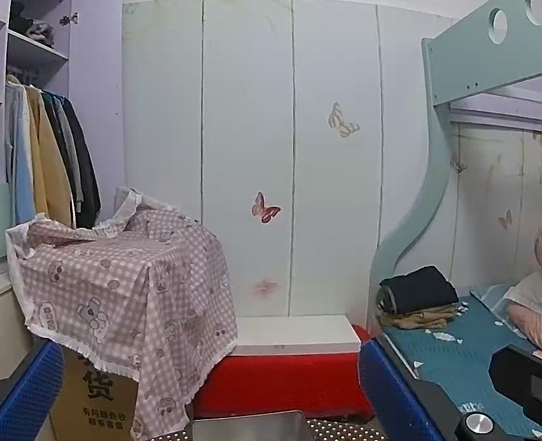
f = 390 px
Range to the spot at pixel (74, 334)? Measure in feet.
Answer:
Approx. 3.2 feet
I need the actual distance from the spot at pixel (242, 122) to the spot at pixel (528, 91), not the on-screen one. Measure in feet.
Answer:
Approx. 4.1 feet
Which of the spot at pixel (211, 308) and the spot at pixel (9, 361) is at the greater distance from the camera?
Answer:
The spot at pixel (211, 308)
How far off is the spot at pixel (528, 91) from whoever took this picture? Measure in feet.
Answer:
Approx. 4.2 feet
